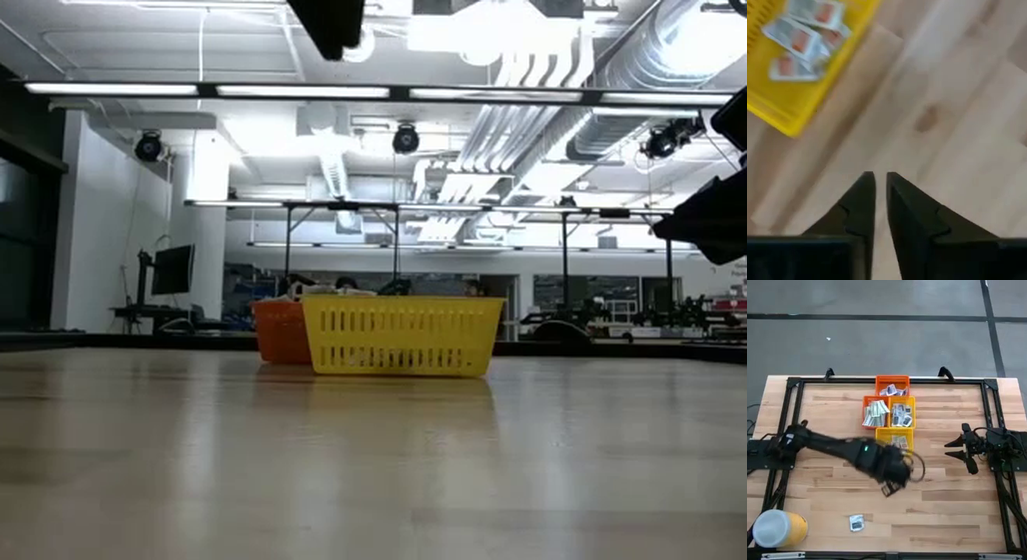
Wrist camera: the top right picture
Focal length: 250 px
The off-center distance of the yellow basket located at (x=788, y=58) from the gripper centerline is 87 mm left.
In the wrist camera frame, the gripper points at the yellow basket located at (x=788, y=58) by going up.
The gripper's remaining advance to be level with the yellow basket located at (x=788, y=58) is 200 mm.
